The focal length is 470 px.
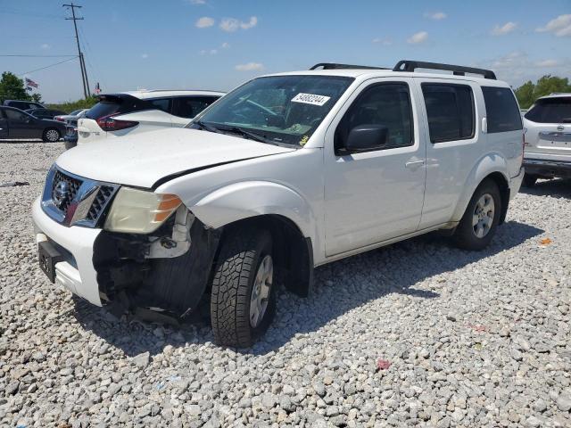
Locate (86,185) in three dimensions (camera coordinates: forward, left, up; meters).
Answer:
(2.85, 1.20, 0.17)

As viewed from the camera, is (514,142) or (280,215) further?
(514,142)

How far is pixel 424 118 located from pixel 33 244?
4027 mm

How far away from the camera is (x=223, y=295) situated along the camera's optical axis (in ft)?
9.66

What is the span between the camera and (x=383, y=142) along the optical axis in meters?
3.43

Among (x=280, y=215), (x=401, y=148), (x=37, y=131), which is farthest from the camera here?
(x=37, y=131)

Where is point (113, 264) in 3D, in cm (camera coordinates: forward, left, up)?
(274, 100, -29)

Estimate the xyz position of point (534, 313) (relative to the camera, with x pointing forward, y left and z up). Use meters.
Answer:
(3.77, -2.00, -0.80)

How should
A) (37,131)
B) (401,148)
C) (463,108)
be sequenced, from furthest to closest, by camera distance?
(37,131)
(463,108)
(401,148)

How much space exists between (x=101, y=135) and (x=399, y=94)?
211 inches

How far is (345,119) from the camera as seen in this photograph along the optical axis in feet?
11.6

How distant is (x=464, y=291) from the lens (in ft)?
13.7

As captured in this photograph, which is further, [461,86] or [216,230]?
[461,86]

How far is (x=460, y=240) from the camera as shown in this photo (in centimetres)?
507

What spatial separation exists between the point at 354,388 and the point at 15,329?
2.37 metres

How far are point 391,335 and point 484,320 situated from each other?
32.6 inches

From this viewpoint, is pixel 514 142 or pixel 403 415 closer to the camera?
pixel 403 415

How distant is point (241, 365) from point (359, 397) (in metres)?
0.76

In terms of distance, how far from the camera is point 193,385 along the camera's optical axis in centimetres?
278

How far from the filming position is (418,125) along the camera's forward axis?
13.5 ft

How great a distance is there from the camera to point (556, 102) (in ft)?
27.3

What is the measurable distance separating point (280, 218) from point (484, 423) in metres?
1.68

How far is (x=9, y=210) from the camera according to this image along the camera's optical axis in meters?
6.18
